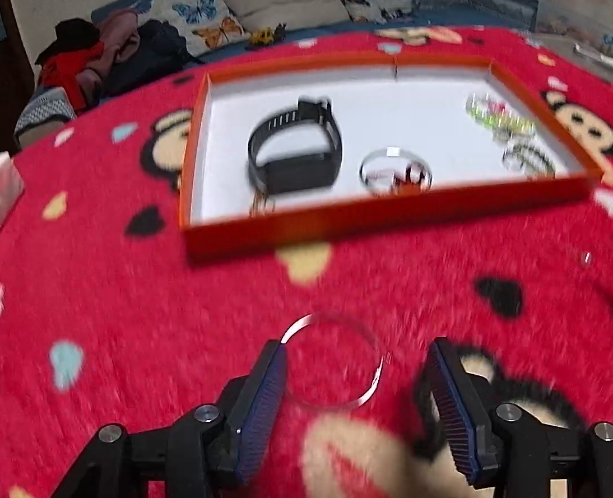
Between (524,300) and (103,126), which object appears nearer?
(524,300)

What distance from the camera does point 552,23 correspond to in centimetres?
121.4

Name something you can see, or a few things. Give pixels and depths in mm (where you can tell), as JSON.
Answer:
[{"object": "thin clear bangle", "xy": [336, 360]}, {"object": "beads", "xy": [498, 116], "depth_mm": 270}, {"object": "orange tray", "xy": [385, 216], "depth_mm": 190}, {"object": "red tabletop", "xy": [131, 315], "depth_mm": 181}]

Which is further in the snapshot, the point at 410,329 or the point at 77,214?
the point at 77,214

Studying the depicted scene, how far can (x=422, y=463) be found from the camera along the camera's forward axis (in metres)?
0.12

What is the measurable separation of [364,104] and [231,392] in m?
0.27

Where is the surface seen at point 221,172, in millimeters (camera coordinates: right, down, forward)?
(-63, -55, 240)

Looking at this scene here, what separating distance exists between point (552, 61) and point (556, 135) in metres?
0.29

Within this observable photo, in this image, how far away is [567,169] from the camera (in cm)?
22.8

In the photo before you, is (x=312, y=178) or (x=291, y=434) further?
(x=312, y=178)

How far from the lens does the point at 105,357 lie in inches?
6.51

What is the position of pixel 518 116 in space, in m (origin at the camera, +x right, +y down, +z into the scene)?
(0.205, -0.134, 0.276)

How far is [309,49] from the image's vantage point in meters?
0.39

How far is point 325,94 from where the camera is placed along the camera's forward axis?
29.8 centimetres

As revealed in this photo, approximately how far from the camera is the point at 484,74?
0.31m

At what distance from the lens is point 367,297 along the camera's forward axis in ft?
0.57

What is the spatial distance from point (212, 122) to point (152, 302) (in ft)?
0.56

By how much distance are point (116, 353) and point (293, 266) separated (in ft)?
0.38
